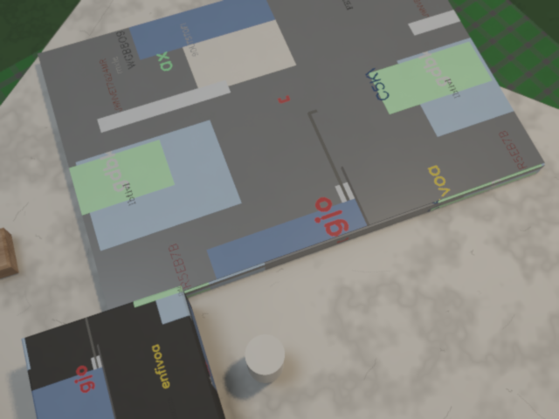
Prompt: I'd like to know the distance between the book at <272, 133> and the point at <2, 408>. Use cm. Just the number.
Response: 18.9

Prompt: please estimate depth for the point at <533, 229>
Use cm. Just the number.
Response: 32.6

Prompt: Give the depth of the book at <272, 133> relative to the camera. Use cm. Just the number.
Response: 33.3

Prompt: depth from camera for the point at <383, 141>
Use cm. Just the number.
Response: 33.2

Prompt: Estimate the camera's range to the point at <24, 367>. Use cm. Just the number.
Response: 29.6

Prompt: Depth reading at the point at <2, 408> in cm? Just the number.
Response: 28.9

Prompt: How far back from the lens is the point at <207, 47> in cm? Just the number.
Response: 35.4

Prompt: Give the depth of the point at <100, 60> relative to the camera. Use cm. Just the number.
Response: 35.0

